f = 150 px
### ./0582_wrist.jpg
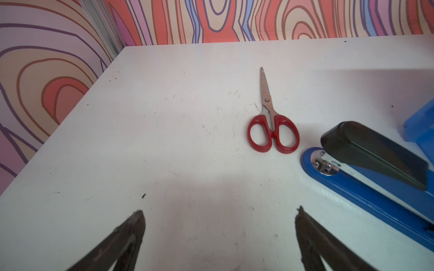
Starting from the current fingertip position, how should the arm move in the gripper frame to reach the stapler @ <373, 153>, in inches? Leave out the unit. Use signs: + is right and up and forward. (4.7, 0.9, 1.4)
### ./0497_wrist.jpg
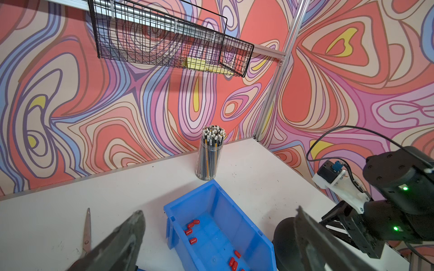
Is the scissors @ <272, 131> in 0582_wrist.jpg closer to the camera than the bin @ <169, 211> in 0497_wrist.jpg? Yes
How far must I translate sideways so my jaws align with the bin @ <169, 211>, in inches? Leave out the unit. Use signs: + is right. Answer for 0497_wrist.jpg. -4.3
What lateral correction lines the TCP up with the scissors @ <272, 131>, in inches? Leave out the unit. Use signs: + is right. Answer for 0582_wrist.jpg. 2.9
